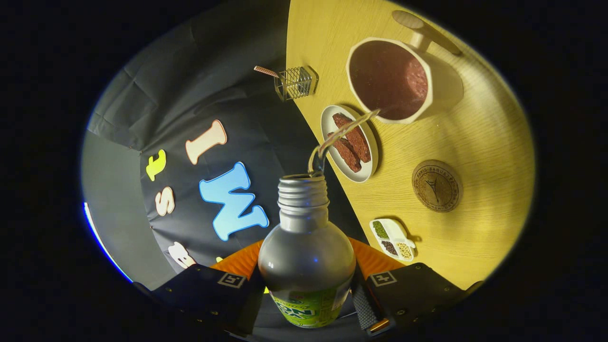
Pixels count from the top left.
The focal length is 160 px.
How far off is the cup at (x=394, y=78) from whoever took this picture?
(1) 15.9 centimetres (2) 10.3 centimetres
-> 2
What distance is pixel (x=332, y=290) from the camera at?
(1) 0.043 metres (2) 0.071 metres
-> 2
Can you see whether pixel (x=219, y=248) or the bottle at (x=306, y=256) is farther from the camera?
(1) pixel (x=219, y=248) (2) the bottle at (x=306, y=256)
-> 1
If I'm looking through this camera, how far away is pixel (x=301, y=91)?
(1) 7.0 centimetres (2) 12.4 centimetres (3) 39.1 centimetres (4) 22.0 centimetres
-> 3
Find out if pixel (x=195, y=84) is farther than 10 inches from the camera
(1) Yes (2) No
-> 1
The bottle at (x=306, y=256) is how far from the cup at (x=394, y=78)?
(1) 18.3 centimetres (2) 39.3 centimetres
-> 1
